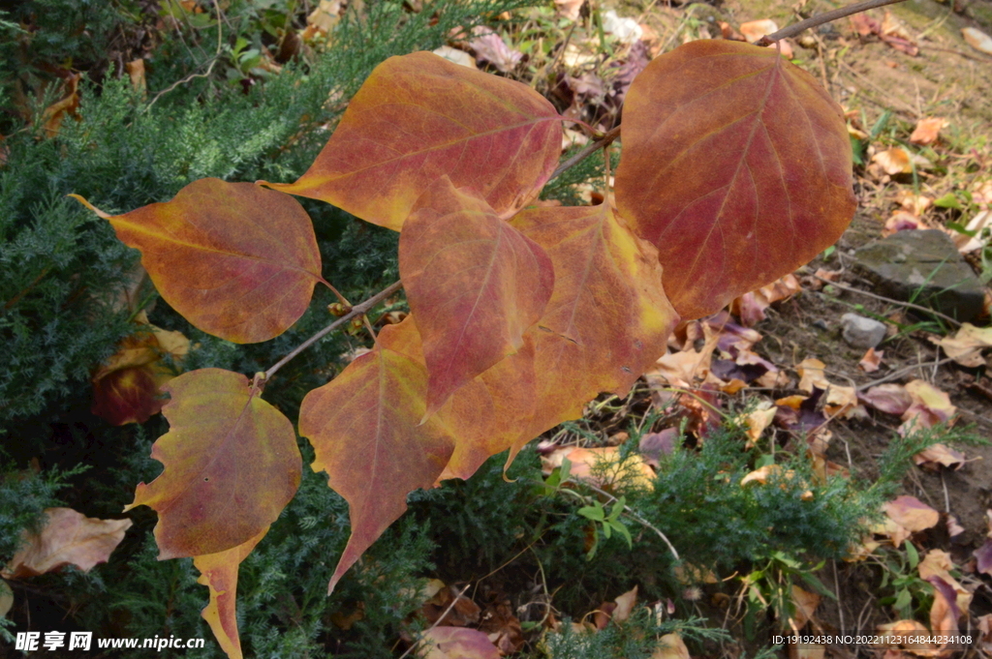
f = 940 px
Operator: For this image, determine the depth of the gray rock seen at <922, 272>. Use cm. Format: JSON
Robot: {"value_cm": 89.1}
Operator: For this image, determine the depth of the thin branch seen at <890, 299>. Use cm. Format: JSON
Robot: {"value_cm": 88.8}
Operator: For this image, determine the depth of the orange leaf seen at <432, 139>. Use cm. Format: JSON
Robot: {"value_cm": 29.3}
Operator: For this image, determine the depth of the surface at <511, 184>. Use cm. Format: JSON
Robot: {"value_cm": 29.2}
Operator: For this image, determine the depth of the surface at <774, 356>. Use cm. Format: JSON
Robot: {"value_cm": 83.1}
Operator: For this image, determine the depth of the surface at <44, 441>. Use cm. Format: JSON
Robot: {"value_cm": 58.3}
